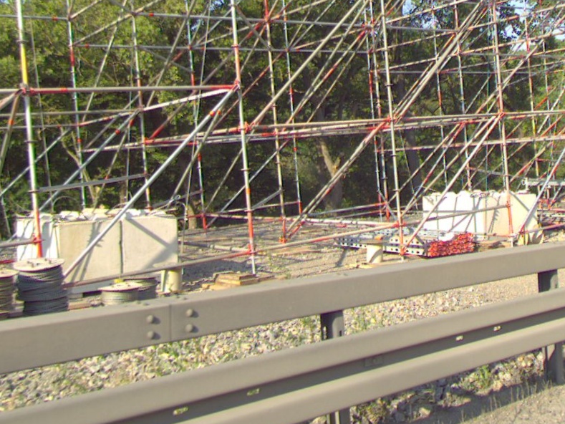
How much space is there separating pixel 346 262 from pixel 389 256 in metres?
0.79

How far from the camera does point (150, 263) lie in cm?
925

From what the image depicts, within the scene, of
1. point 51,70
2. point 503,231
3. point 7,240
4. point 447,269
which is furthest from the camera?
point 51,70

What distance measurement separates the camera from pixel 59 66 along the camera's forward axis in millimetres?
28714

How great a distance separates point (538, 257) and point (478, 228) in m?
2.36

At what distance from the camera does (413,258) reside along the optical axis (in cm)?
1051

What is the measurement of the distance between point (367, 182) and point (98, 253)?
34621 mm

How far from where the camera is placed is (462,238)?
37.8 feet

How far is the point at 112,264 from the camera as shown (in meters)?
8.96

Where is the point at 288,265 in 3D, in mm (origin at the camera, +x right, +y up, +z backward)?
(115, -762, -10748)

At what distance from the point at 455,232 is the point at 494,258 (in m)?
2.68

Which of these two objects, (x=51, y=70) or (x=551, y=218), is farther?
(x=51, y=70)

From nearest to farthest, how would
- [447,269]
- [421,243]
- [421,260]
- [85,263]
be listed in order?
[85,263], [447,269], [421,260], [421,243]

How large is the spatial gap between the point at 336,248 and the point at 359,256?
1.50 meters

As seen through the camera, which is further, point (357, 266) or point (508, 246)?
point (508, 246)

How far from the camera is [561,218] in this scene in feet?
49.2

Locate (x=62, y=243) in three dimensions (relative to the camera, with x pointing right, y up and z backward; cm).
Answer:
(-257, -35, -858)

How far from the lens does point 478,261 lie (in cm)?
1070

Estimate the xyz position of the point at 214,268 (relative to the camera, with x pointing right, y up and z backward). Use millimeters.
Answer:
(-984, -794, -10600)

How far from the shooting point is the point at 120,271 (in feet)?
29.6

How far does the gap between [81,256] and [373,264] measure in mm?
4038

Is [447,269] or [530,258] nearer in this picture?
[447,269]

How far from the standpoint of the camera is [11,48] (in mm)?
26201
